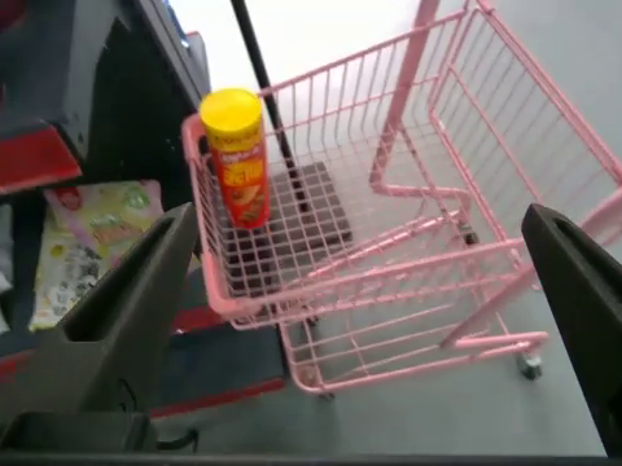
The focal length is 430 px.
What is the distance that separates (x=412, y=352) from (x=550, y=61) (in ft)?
4.167

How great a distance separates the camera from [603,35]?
63.24 inches

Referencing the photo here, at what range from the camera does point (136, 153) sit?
2.519ft

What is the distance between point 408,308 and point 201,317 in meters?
0.590

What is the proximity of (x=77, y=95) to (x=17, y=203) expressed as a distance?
59.4cm

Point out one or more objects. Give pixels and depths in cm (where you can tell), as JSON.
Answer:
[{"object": "yellow lid", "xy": [231, 109], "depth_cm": 46.7}, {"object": "pink cart", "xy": [496, 105]}]

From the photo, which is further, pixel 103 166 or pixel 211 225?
pixel 103 166

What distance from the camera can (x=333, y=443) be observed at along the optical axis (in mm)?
1007

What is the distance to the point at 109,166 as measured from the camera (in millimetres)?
783

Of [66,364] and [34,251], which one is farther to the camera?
[34,251]

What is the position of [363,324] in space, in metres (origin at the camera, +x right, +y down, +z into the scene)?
(0.136, 0.238, 1.096)

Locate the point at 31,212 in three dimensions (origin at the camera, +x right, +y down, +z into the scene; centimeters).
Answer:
(-53.3, -3.8, 82.2)

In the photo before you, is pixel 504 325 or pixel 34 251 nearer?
pixel 34 251

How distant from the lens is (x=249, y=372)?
1030mm

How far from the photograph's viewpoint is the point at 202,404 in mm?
1052

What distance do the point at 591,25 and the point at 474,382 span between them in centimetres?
152.1

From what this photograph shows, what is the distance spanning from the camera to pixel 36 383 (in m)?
0.064

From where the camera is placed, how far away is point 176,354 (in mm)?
1069
